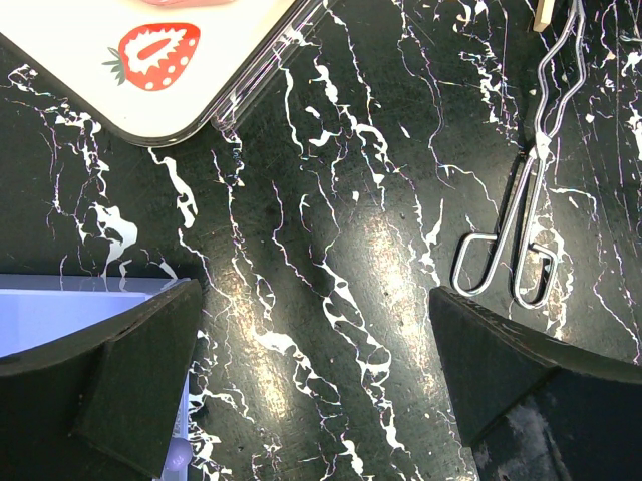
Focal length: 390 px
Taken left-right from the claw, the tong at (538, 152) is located 15.8 centimetres right.
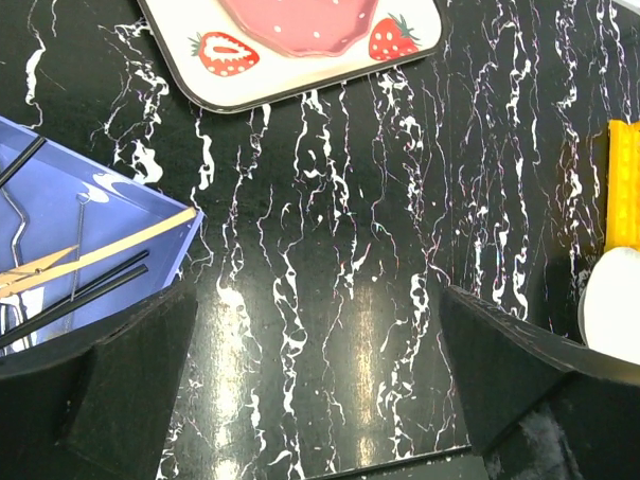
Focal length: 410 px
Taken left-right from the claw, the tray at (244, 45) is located 8.1 centimetres left.
